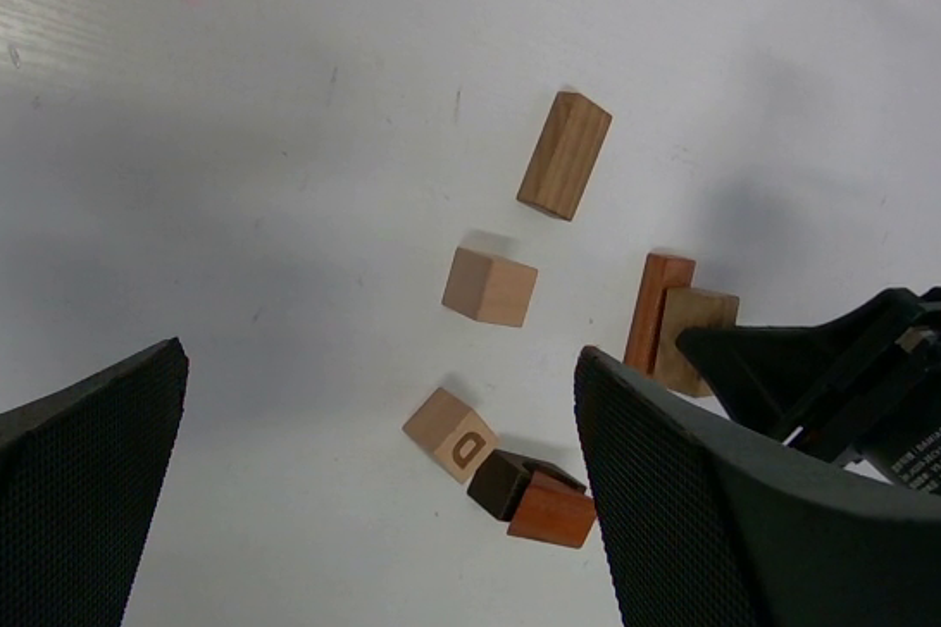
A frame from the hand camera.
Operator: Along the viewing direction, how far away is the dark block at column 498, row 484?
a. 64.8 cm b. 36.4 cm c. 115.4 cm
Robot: b. 36.4 cm
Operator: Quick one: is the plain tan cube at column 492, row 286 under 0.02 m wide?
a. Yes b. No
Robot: b. No
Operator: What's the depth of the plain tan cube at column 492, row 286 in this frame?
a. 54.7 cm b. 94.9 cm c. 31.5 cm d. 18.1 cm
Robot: c. 31.5 cm
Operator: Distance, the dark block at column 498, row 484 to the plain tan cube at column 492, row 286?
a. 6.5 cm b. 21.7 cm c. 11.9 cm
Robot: c. 11.9 cm
